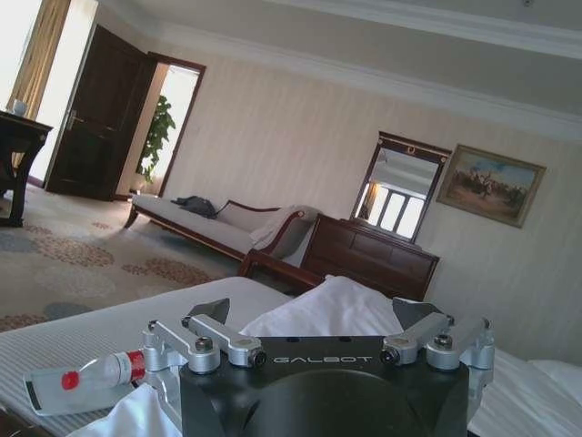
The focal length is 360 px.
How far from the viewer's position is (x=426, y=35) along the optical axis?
2723 mm

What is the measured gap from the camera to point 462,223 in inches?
134.36

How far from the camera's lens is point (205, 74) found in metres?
4.316

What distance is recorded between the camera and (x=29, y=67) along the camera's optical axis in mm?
4112

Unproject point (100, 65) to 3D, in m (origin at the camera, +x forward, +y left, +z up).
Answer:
(4.069, 2.174, 1.803)

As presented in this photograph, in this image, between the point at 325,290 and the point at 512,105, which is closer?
the point at 325,290

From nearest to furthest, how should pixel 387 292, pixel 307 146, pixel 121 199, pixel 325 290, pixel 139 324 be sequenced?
pixel 139 324 → pixel 325 290 → pixel 387 292 → pixel 307 146 → pixel 121 199

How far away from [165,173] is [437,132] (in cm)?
314.7

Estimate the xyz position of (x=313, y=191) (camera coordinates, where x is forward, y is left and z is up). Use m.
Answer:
(3.870, -0.240, 0.338)

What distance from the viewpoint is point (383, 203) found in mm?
3616

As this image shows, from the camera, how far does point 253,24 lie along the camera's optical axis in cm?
361.7

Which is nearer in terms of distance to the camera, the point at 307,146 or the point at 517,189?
the point at 517,189

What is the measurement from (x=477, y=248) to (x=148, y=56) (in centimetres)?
443.5

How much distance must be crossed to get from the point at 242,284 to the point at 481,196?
2.655 m

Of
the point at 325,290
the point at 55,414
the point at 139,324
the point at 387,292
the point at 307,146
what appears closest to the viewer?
the point at 55,414

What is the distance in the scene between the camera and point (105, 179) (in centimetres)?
457.8

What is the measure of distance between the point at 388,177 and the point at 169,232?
2556 millimetres

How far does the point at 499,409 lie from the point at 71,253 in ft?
8.737

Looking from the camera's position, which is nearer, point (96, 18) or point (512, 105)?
point (512, 105)

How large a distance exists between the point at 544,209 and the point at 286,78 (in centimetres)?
288.5

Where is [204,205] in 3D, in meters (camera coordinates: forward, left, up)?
(3.901, 0.943, 0.193)

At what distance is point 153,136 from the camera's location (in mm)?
5145

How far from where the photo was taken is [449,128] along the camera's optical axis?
348.0cm
